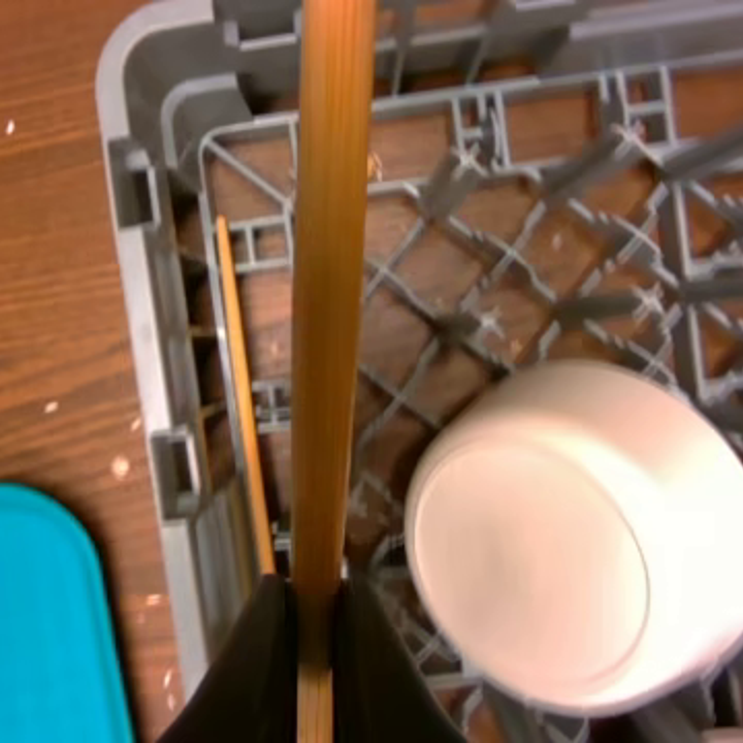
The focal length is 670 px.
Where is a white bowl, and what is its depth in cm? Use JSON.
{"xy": [587, 529], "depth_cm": 19.4}
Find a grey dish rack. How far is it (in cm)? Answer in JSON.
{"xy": [201, 54], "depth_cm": 22.9}
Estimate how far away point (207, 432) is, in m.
0.286
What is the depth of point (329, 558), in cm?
8.4
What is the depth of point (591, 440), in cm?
19.5
